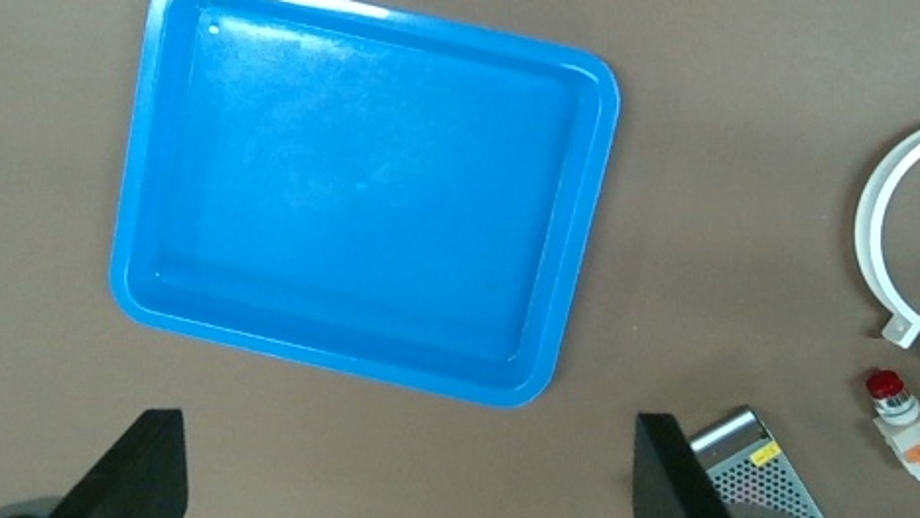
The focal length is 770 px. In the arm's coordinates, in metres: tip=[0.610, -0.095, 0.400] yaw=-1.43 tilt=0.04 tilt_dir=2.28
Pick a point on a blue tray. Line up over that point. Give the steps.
Blue tray: pixel (361, 182)
Going straight down, the gripper lands at: (463, 190)
Error right in the image ≈ -0.076 m
Error up in the image ≈ 0.007 m
Image right, in the arm's axes = (cos(yaw), sin(yaw)) = (cos(-1.43), sin(-1.43)) = (0.140, -0.990)
Image up, in the arm's axes = (-sin(yaw), cos(yaw)) = (0.990, 0.140)
Move = error right × image right + error up × image up = -0.076 × (0.140, -0.990) + 0.007 × (0.990, 0.140) = (-0.004, 0.076) m
Target = tip + move = (0.610, -0.095) + (-0.004, 0.076) = (0.606, -0.019) m
Distance to move = √((-0.004)² + 0.076²) = 0.076 m
Lined up already (within 0.02 m)? 0.076 ≥ 0.02, so no
